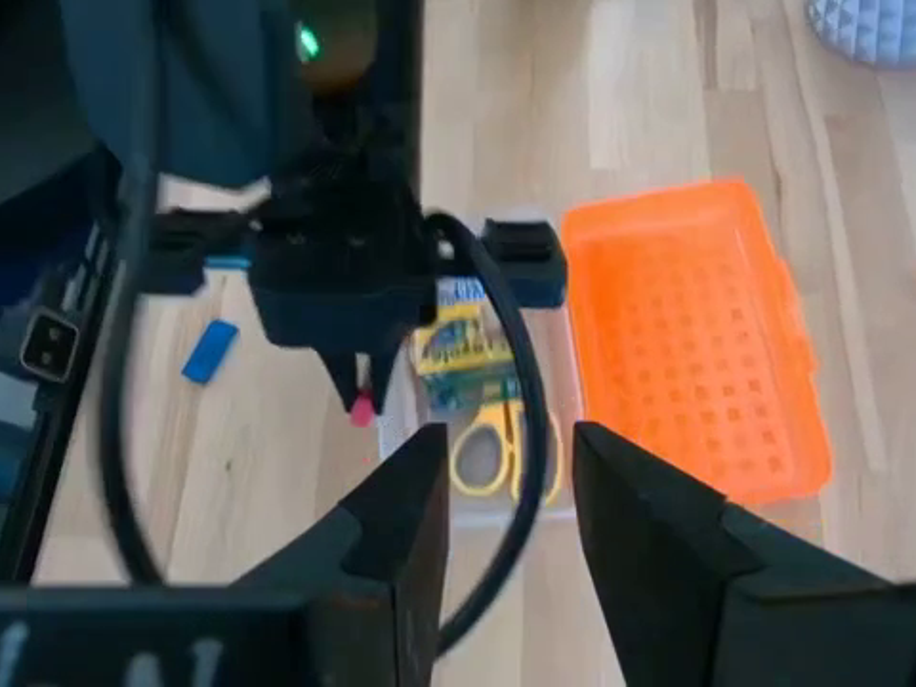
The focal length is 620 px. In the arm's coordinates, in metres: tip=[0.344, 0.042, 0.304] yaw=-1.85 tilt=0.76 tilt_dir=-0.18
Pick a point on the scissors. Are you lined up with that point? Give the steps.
Scissors: pixel (499, 426)
Going straight down, the gripper lands at: (511, 561)
Error right in the picture ≈ -0.006 m
Error up in the picture ≈ 0.085 m
Picture right, in the arm's axes = (cos(yaw), sin(yaw)) = (cos(-1.85), sin(-1.85)) = (-0.276, -0.961)
Picture up, in the arm's axes = (-sin(yaw), cos(yaw)) = (0.961, -0.276)
Move = error right * picture right + error up * picture up = -0.006 * (-0.276, -0.961) + 0.085 * (0.961, -0.276) = (0.083, -0.018) m
Goal = tip + move = (0.344, 0.042) + (0.083, -0.018) = (0.427, 0.024) m
Length of the move = sqrt(0.083^2 + (-0.018)^2) = 0.085 m
Lined up (within 0.02 m)? 0.085 >= 0.02, so no
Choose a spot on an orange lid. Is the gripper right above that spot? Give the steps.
Orange lid: pixel (689, 333)
Going straight down, the gripper lands at: (511, 561)
Error right in the picture ≈ 0.127 m
Error up in the picture ≈ 0.148 m
Picture right, in the arm's axes = (cos(yaw), sin(yaw)) = (cos(-1.85), sin(-1.85)) = (-0.276, -0.961)
Picture up, in the arm's axes = (-sin(yaw), cos(yaw)) = (0.961, -0.276)
Move = error right * picture right + error up * picture up = 0.127 * (-0.276, -0.961) + 0.148 * (0.961, -0.276) = (0.107, -0.163) m
Goal = tip + move = (0.344, 0.042) + (0.107, -0.163) = (0.451, -0.121) m
Length of the move = sqrt(0.107^2 + (-0.163)^2) = 0.195 m
Lined up (within 0.02 m)? 0.195 >= 0.02, so no
